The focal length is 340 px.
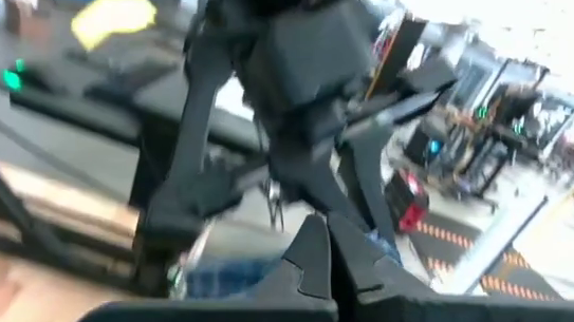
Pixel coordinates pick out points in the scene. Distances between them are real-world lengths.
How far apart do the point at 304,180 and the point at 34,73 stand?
861 millimetres

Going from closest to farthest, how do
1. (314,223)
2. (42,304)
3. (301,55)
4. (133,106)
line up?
(314,223) < (301,55) < (42,304) < (133,106)

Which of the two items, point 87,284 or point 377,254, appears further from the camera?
point 87,284

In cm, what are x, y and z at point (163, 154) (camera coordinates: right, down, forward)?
(-28.8, -1.4, 78.8)

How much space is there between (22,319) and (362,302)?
1.621 ft

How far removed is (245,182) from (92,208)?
50.1cm

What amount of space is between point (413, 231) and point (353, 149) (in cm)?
284.8

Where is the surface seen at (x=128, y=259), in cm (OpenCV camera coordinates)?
(-24.2, 15.0, 51.0)

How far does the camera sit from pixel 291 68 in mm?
175

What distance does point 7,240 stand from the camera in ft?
1.500

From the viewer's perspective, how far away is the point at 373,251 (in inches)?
2.99

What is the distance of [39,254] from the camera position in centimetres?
45.2

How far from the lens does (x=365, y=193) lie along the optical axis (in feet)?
0.660

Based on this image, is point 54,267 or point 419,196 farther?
point 419,196

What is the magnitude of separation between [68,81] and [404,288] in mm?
941

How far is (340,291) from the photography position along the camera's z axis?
7.6 cm

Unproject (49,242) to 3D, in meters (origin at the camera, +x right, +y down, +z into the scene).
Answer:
(-0.320, 0.109, 0.446)

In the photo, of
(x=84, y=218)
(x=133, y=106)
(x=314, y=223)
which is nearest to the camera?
(x=314, y=223)

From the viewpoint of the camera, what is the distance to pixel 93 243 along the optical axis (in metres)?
0.513

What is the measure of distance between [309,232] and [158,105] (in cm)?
75.4

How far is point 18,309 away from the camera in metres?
0.399

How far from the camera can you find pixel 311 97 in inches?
6.95

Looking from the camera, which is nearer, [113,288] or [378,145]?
[378,145]
